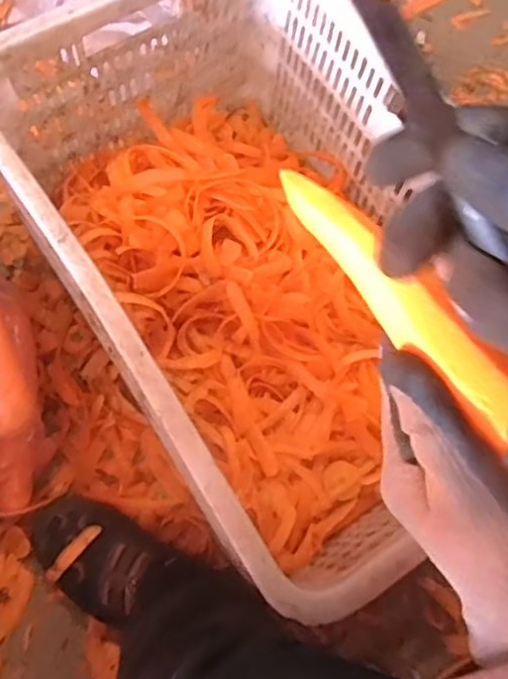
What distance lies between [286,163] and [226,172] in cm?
11.2

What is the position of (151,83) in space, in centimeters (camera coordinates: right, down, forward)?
(-11.1, -27.7, 67.4)

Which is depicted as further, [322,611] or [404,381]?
[322,611]

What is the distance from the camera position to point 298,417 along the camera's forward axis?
0.683 metres

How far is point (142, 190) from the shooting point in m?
0.643

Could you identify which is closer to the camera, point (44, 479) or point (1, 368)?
point (1, 368)

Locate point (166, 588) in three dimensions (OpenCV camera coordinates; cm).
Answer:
(-7.2, 19.9, 55.0)

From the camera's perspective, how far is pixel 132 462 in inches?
27.34

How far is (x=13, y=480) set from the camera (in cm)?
62.9

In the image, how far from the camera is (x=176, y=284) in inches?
25.82

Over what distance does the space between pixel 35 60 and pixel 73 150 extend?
14.9 centimetres

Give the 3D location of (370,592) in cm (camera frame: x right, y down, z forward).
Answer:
(7.1, 15.3, 42.2)

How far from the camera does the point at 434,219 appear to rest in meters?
0.247

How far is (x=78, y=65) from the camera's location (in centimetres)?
59.7

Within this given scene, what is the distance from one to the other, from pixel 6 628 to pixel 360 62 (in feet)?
2.086

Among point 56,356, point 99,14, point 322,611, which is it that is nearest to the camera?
point 322,611

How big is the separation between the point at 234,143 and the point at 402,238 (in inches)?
22.31

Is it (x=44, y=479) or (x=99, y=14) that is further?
(x=44, y=479)

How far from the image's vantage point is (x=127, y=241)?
2.107 ft

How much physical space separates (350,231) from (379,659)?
0.507 metres

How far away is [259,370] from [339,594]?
0.290m

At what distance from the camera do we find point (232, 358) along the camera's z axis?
0.684 meters

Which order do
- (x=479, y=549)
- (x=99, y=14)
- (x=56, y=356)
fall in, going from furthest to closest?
1. (x=56, y=356)
2. (x=99, y=14)
3. (x=479, y=549)
